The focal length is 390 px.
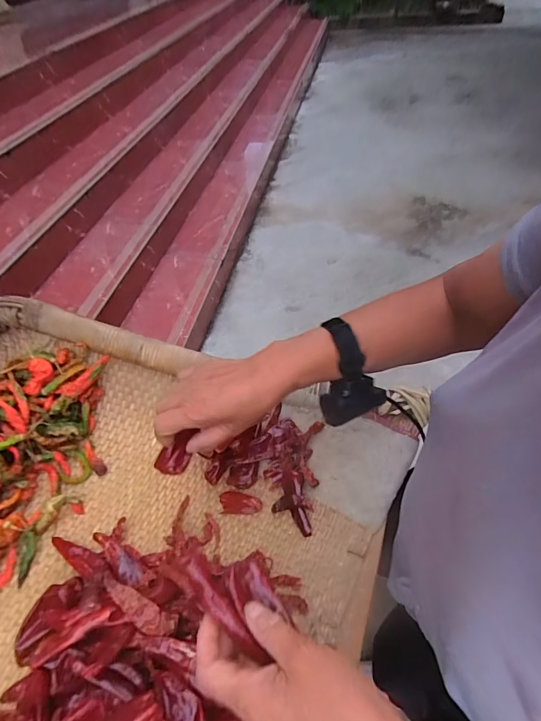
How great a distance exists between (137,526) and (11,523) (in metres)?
0.14

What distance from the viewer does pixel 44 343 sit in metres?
0.59

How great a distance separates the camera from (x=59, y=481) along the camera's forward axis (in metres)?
0.52

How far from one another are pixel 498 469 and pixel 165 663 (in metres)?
0.33

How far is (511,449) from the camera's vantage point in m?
0.23

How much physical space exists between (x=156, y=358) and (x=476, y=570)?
445 mm

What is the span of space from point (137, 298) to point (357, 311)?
144.3 cm

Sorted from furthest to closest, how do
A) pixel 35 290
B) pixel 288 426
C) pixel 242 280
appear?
pixel 242 280 → pixel 35 290 → pixel 288 426

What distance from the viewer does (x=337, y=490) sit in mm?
462

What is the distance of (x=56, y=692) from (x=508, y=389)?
0.44 metres

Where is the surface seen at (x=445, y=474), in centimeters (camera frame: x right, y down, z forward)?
(13.2, 8.6, 29.2)

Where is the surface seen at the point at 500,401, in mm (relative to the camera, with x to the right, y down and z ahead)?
(143, 26, 241)

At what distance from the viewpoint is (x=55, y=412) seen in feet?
1.76

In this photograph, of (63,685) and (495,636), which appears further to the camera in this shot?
(63,685)

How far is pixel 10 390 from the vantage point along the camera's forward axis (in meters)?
0.52

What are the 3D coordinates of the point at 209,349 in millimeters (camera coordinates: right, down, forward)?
(-271, -50, 1702)

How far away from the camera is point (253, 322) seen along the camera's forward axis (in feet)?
6.18

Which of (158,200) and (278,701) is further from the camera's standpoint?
(158,200)

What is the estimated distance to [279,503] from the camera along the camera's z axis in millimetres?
456

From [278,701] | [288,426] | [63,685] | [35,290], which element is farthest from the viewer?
[35,290]

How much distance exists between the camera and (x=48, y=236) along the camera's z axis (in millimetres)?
1571

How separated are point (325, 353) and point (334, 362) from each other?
13 mm

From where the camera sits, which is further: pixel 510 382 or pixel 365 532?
pixel 365 532
